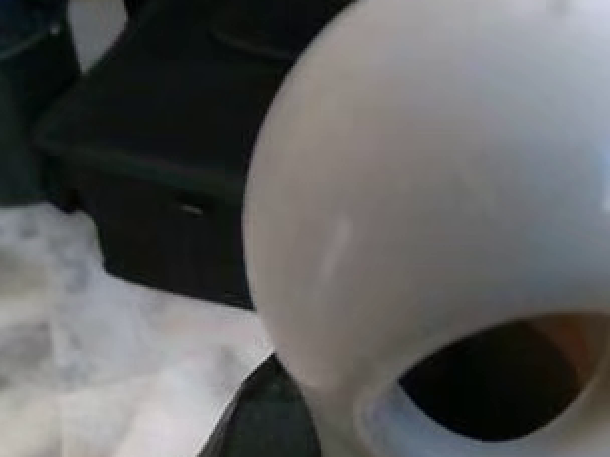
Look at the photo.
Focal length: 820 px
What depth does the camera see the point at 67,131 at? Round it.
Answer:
97 centimetres or so.
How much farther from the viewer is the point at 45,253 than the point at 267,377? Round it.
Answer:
Around 108 centimetres deeper.
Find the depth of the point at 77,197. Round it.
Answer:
About 119 centimetres from the camera.
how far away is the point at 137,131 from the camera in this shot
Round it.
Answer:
It's about 96 centimetres away.
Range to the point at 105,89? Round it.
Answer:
Roughly 102 centimetres.
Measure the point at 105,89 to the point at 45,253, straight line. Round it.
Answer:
Best guess: 27 centimetres.
